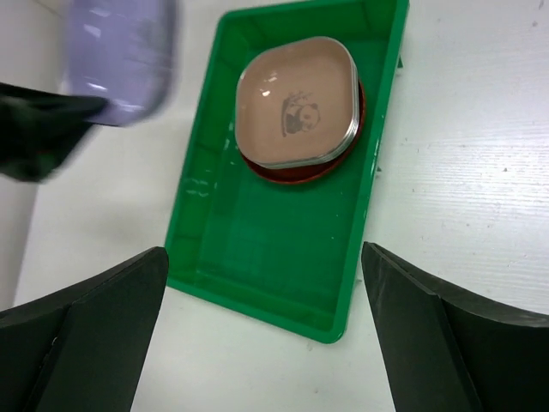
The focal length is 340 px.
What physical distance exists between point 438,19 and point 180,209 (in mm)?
381

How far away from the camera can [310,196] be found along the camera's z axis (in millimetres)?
415

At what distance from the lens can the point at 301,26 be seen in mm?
428

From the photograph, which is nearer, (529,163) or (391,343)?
(391,343)

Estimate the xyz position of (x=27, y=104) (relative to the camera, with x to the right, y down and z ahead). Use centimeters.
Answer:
(-19.7, -8.3, 26.6)

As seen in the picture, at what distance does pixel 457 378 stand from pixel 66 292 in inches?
3.94

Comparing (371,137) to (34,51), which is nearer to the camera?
(371,137)

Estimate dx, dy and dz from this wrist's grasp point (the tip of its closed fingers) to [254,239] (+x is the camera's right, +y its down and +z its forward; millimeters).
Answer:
(-23, 21, 292)

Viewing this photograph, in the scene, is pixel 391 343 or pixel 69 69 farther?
pixel 69 69

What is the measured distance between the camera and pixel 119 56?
321 millimetres

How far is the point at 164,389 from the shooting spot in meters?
0.47

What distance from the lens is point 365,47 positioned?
413mm

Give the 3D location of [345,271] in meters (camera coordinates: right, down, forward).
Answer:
(0.066, 0.060, 0.323)

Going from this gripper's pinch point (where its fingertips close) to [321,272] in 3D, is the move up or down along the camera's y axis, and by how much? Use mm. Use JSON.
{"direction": "down", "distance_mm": 55}

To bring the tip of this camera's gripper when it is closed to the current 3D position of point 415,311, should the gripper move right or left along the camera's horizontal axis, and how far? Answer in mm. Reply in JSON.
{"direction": "right", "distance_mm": 43}

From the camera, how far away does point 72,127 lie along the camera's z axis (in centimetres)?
29.9

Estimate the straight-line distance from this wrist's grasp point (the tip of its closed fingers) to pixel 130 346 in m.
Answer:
0.06

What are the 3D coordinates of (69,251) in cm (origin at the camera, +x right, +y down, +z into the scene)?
(-37.7, 7.9, 61.3)

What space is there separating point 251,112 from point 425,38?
0.22 m

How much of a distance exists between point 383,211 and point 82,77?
34.0 centimetres

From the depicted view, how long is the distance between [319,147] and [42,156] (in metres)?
0.26

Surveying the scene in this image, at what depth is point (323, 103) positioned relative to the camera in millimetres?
391

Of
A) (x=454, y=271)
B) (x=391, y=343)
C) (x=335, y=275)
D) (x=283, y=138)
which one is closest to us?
(x=391, y=343)

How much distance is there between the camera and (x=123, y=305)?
0.348 ft

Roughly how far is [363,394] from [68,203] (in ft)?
1.97

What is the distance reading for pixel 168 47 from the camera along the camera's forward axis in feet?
0.95

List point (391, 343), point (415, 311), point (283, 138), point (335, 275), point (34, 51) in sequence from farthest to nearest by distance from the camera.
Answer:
point (34, 51) → point (283, 138) → point (335, 275) → point (391, 343) → point (415, 311)
